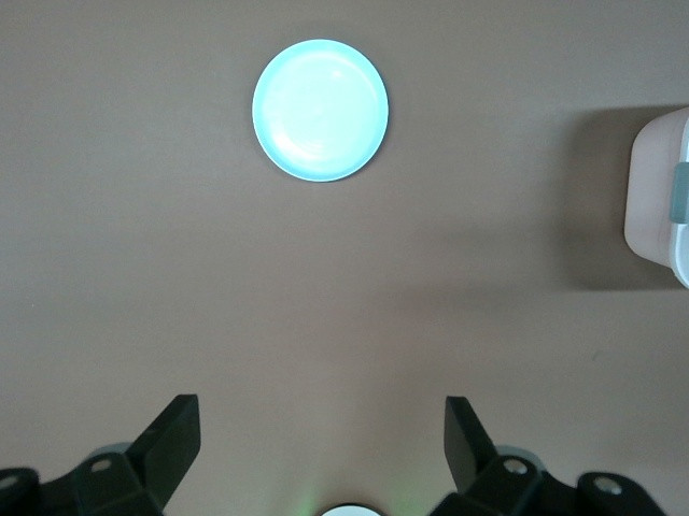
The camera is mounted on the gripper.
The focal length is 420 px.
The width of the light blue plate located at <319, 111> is 18.6 centimetres.
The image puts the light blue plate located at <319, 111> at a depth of 57.3 centimetres.
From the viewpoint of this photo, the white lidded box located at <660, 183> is 49.2 centimetres away.
